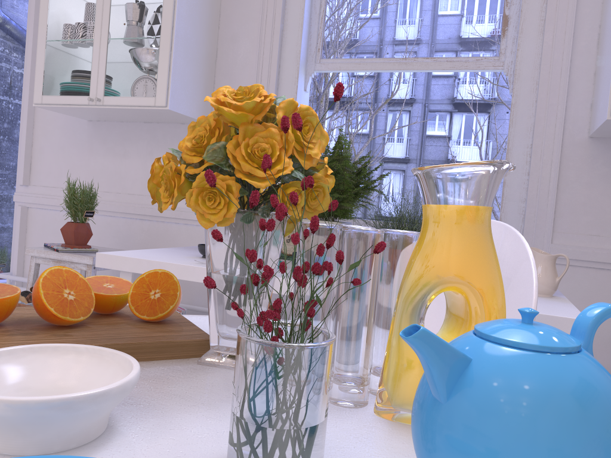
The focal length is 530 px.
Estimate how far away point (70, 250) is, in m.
2.558
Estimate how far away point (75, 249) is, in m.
2.561
